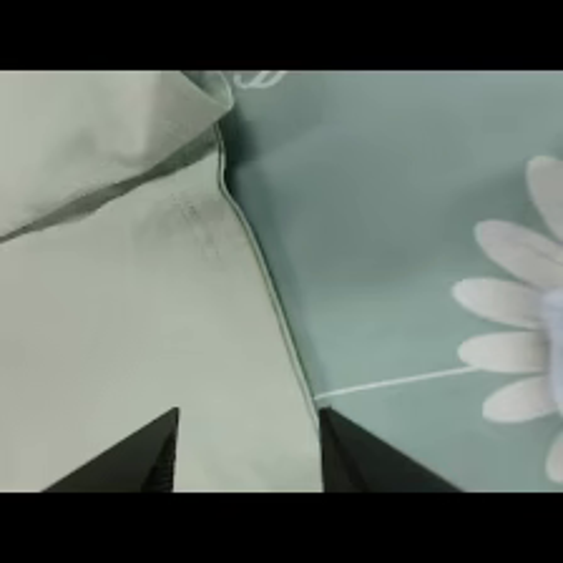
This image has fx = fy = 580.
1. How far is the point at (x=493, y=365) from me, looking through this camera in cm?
From where the picture was taken, the point at (x=493, y=365) is about 21.3 cm away.
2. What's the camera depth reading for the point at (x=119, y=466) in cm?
The z-distance from the camera to the point at (x=119, y=466) is 14.2 cm.
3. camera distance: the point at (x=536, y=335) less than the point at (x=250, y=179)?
Yes.
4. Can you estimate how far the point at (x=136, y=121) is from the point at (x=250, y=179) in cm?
The vector from the point at (x=250, y=179) to the point at (x=136, y=121) has a length of 6.2 cm.
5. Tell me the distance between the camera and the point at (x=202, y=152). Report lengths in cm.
From the viewpoint of this photo, the point at (x=202, y=152) is 24.2 cm away.
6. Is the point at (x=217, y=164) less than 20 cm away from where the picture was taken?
No.
